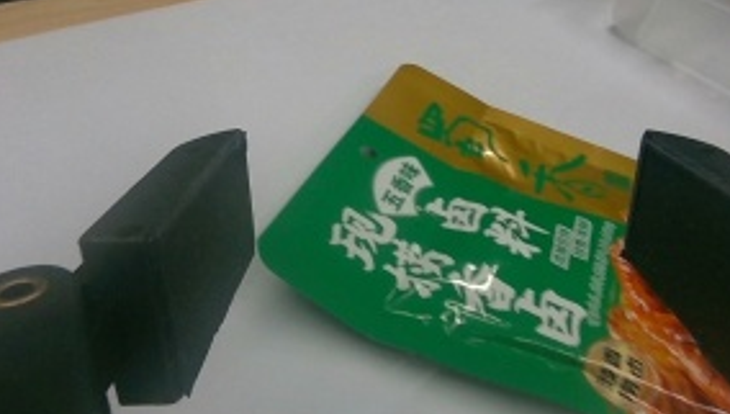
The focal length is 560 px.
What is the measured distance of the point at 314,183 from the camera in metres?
0.226

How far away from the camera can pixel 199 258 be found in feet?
0.273

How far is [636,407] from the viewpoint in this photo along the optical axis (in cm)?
18.4

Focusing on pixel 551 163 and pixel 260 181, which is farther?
pixel 551 163

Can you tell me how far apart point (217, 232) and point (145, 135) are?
0.193 m

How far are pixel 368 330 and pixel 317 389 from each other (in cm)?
2.5

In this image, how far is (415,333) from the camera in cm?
19.5

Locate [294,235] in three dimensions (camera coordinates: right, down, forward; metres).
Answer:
(-0.025, 0.010, 0.206)

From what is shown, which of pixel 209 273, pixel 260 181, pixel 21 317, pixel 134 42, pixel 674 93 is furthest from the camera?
pixel 674 93

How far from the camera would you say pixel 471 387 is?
19.4cm

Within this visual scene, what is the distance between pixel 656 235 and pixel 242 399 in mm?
138

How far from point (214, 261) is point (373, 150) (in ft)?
0.552

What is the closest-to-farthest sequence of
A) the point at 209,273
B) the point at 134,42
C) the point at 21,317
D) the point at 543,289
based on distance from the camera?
the point at 21,317 → the point at 209,273 → the point at 543,289 → the point at 134,42

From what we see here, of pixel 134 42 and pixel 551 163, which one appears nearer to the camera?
pixel 551 163

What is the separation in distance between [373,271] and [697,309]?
135 millimetres

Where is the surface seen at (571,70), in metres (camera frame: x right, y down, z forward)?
(0.135, -0.089, 0.350)

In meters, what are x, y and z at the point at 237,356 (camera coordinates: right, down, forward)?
(-0.042, 0.050, 0.194)

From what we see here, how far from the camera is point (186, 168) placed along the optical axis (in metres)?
0.089

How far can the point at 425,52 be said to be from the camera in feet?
1.125

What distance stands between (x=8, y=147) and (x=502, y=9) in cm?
31.9

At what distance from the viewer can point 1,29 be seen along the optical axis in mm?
321

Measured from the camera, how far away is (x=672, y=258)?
0.295ft

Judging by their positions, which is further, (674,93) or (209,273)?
(674,93)
